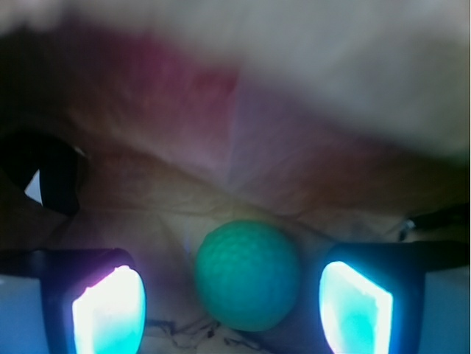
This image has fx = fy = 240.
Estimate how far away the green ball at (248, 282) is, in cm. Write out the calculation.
Real span: about 3.6 cm
Edges: (248, 221), (248, 330)
Span in pixels = 330 - 221 = 109 px
Depth = focal length * real span / span in pixels = 240 * 3.6 / 109 = 7.9 cm
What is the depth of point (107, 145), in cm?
8.0
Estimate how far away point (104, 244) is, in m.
0.108
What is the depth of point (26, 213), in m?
0.099
